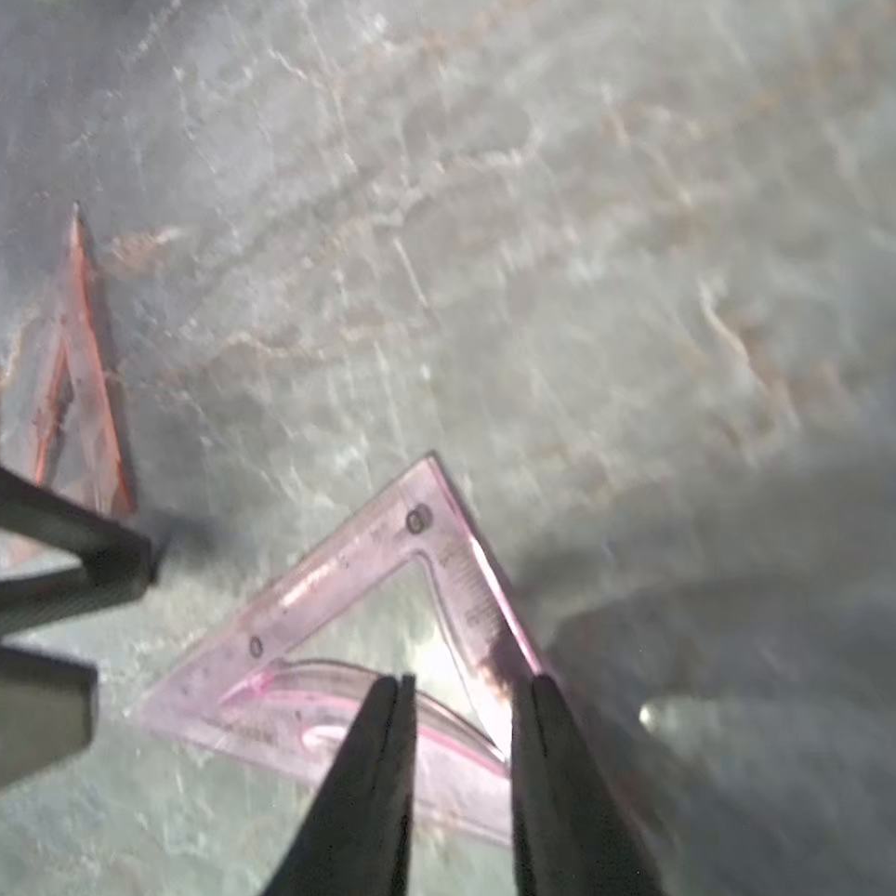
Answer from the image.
[request] How much reach is still needed along the approach axis to get level with the purplish triangular ruler at (244,704)?
A: 0.005 m B: 0.010 m C: 0.033 m D: 0.018 m
[reply] C
[request] Looking at the image, does the purplish triangular ruler at (244,704) sit to the right of the end effector?
A: No B: Yes
[reply] A
